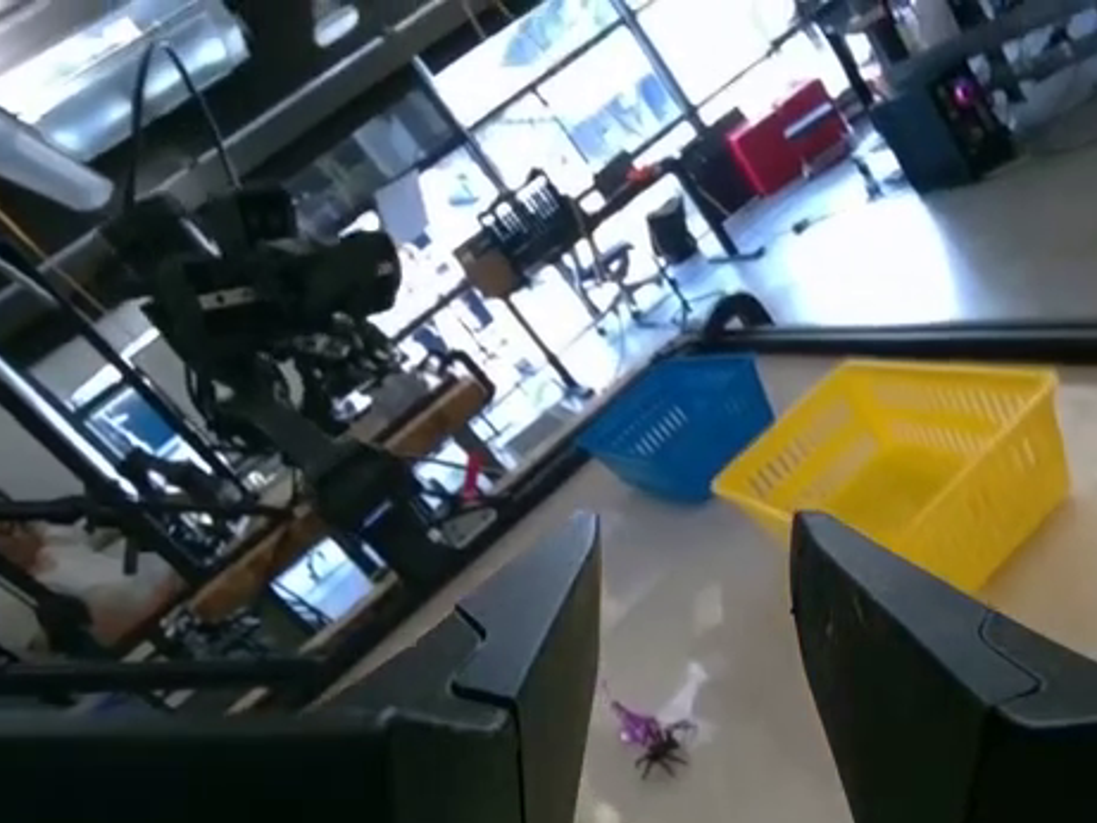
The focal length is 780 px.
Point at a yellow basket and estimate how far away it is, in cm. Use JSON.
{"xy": [917, 443], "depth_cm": 42.0}
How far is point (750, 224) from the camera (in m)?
3.846
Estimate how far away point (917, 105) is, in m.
3.368
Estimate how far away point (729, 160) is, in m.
3.740
